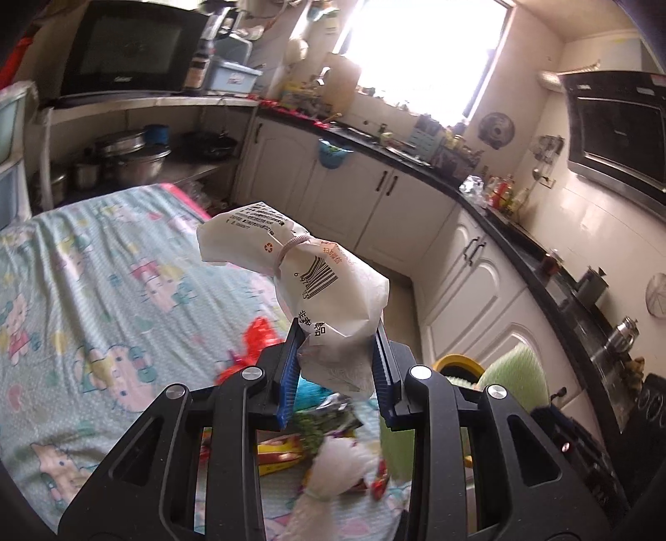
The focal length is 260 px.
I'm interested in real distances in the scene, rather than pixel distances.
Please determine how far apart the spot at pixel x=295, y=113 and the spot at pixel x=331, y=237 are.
0.78 metres
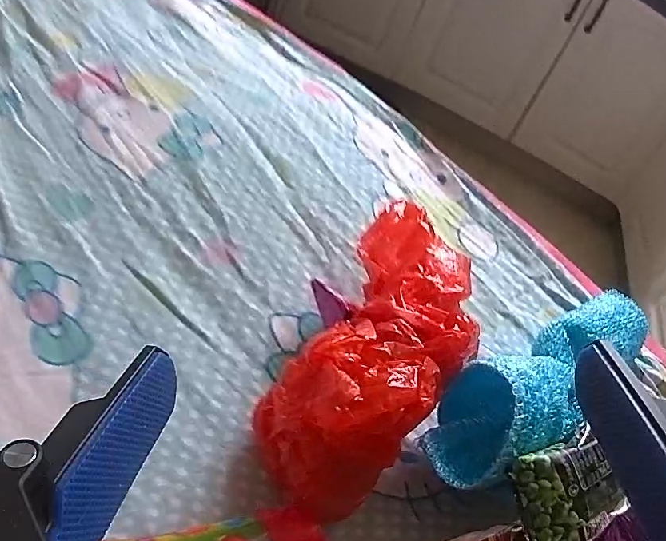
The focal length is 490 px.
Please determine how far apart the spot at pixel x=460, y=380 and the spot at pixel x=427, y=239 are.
0.06 metres
